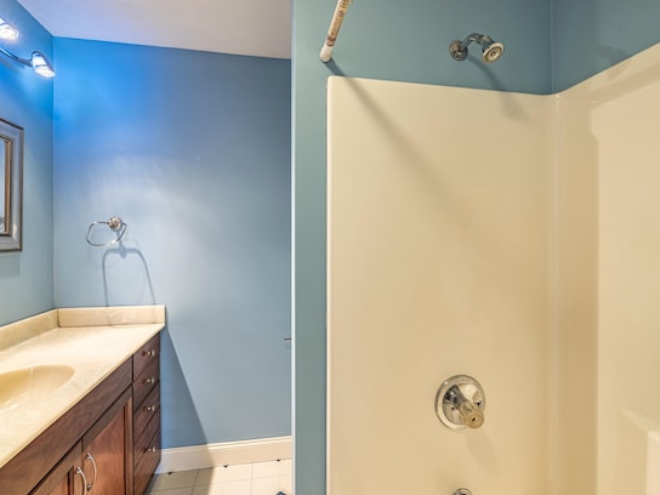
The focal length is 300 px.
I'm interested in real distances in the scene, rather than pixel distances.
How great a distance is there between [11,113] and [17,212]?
474 mm

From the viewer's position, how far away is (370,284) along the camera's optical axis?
0.88 meters

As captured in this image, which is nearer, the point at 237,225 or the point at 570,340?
the point at 570,340

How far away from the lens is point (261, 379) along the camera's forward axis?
197cm

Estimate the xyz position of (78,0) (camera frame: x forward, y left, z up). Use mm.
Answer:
(1500, 1207, 1186)

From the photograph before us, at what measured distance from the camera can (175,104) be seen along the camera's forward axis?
73.5 inches

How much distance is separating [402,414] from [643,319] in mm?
689

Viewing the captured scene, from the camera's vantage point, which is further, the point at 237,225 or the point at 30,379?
the point at 237,225

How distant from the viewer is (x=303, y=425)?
2.89ft

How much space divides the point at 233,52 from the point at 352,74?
1.37 metres

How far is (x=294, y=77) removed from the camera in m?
0.90

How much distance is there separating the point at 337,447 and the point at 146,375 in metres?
1.26

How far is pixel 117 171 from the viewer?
1813 mm

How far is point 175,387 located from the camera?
189cm

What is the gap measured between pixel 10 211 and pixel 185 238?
0.75 m

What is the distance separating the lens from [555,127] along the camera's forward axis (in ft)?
3.19

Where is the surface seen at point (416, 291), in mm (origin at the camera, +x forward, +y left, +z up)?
(895, -260, -132)

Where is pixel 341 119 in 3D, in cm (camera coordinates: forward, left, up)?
(86, -3, 36)

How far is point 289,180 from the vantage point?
198 cm

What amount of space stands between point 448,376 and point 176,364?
65.5 inches

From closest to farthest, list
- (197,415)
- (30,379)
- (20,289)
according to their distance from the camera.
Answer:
(30,379), (20,289), (197,415)

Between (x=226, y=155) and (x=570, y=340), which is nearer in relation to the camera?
(x=570, y=340)

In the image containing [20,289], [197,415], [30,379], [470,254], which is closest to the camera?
[470,254]
